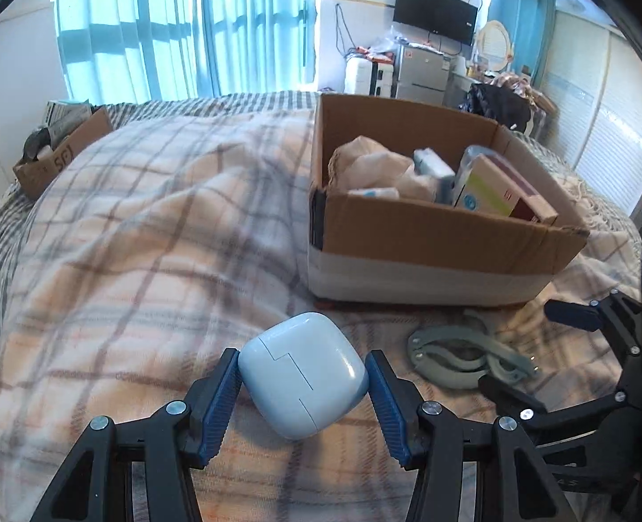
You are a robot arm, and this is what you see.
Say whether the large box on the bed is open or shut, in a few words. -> It is open.
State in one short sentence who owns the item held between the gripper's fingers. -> I can't tell who owns it from the photo.
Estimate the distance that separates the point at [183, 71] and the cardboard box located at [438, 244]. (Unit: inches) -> 78.9
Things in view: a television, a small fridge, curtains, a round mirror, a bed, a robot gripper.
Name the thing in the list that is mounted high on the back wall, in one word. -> Television
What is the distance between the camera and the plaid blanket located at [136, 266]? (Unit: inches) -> 6.3
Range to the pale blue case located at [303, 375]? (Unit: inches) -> 3.8
